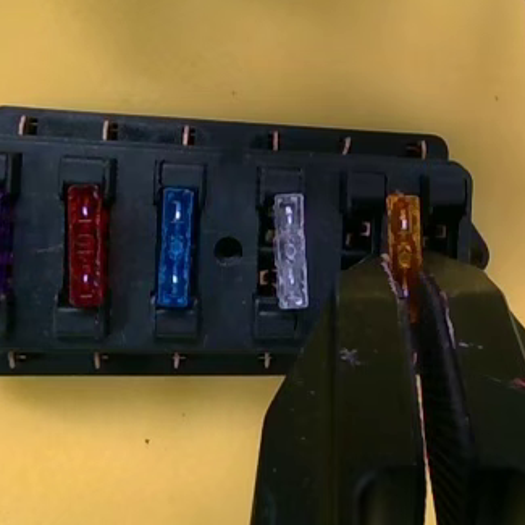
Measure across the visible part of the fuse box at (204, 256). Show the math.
Physical size ≈ 4.8 cm
Edge pixels: (204, 121), (204, 373)
Size in pixels = 373 - 121 = 252 px
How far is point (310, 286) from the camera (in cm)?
10.9
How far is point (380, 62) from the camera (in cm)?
14.2
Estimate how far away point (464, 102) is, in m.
0.15
